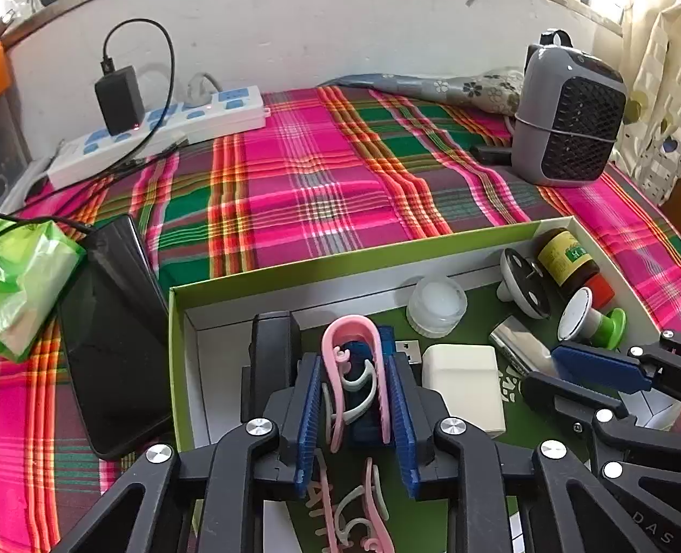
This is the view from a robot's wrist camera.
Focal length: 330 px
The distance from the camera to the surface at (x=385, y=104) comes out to 36 centimetres.
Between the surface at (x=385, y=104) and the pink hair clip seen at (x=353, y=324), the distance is 33 centimetres.
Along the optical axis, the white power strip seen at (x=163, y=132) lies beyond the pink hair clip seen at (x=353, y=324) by 15 centimetres.
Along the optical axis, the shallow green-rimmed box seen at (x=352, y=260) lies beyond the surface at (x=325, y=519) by 5 centimetres.
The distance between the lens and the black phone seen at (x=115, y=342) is 15 centimetres.
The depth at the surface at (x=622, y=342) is 15 centimetres.
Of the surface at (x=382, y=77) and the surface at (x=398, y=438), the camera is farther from the surface at (x=382, y=77).
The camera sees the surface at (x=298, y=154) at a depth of 27 centimetres.
